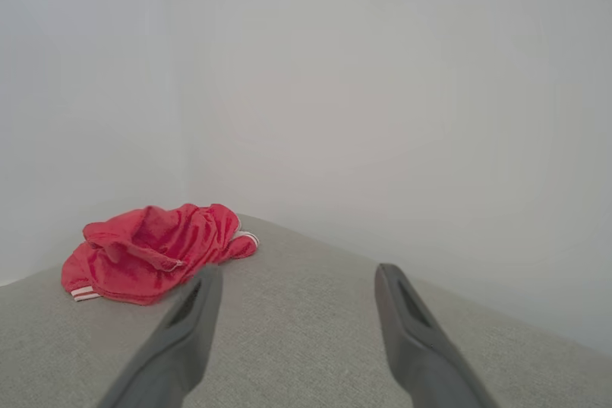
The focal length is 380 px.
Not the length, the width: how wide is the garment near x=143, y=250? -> roughly 3.5 inches
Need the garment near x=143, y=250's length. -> roughly 8.3 inches
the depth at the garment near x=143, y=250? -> roughly 14.7 inches
